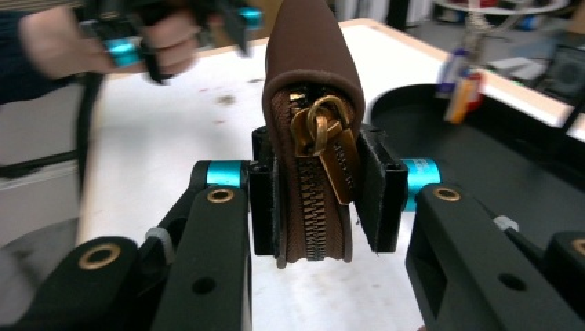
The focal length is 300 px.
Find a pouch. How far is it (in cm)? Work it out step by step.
Location: (313, 102)
Edges: (269, 133), (358, 133)
Size in pixels = 358 - 269 = 89 px
True size: about 2.7 cm
Depth = focal length * true size / size in pixels = 300 * 2.7 / 89 = 9.1 cm
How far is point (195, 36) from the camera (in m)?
0.25
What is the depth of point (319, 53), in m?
0.09
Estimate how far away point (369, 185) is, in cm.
9.2
